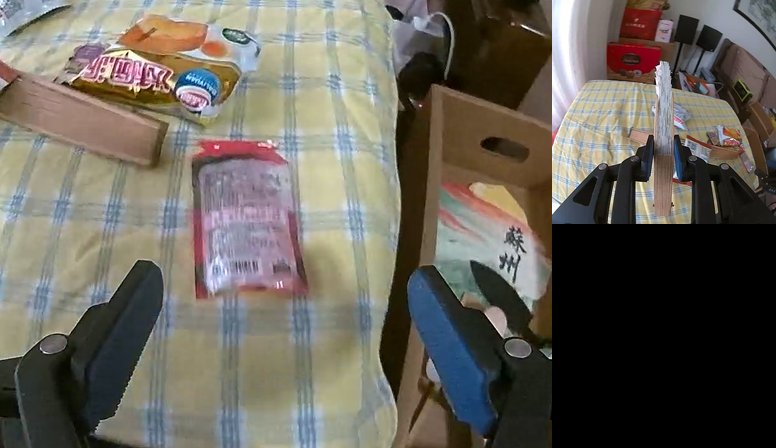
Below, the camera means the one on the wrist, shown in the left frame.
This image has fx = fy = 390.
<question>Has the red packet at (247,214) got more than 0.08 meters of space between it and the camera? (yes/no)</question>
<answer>yes</answer>
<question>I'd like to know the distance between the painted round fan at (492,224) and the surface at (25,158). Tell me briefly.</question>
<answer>Roughly 0.459 meters.</answer>
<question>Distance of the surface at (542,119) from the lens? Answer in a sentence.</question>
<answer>It's 0.491 meters away.</answer>
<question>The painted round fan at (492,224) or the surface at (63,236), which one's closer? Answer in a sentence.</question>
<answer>The surface at (63,236) sits closer.</answer>
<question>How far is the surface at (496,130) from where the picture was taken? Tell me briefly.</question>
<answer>Maybe 0.384 meters.</answer>
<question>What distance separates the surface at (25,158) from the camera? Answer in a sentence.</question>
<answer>Its depth is about 0.187 meters.</answer>
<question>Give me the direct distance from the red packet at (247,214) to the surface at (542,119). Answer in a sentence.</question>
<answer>The distance is about 0.557 meters.</answer>
